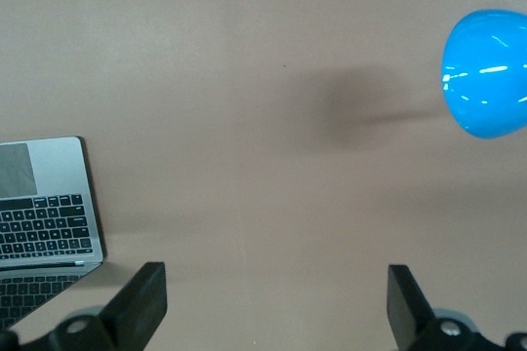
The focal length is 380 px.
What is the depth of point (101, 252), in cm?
61.1
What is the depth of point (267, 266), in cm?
61.5
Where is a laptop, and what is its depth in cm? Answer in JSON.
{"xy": [45, 230], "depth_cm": 60.6}
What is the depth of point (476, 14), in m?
0.33
